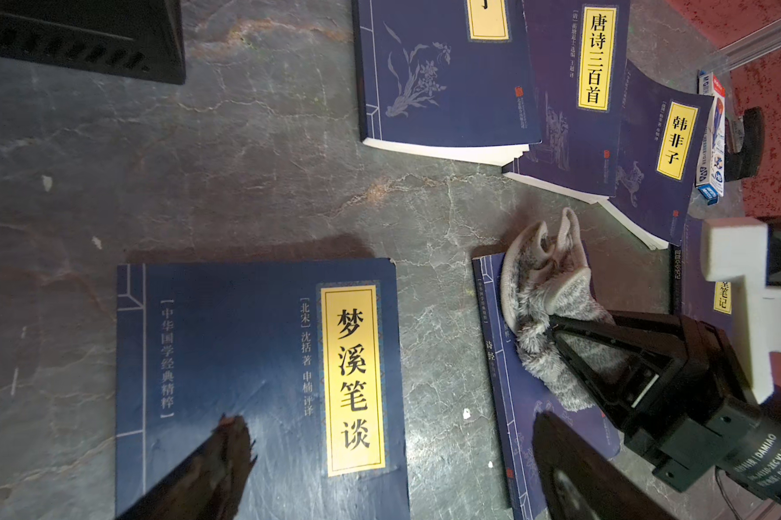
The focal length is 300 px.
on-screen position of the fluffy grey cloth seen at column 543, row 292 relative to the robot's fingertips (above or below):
above
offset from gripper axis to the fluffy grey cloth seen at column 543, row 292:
0.110 metres to the right, then 0.028 metres down
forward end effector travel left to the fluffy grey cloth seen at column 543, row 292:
0.119 metres
